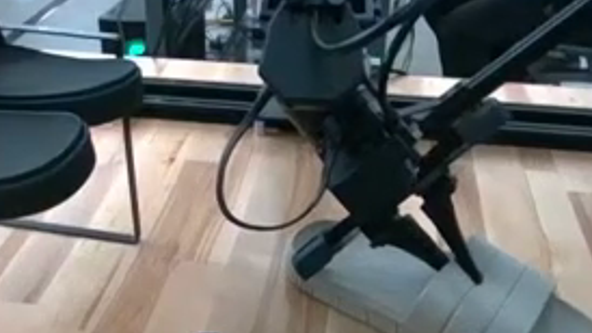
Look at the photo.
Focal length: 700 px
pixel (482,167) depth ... 74.5 cm
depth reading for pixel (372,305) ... 50.5 cm
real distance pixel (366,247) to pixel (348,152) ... 11.6 cm
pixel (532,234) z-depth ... 63.6 cm
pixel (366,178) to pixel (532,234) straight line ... 24.4 cm
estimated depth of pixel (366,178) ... 46.8 cm
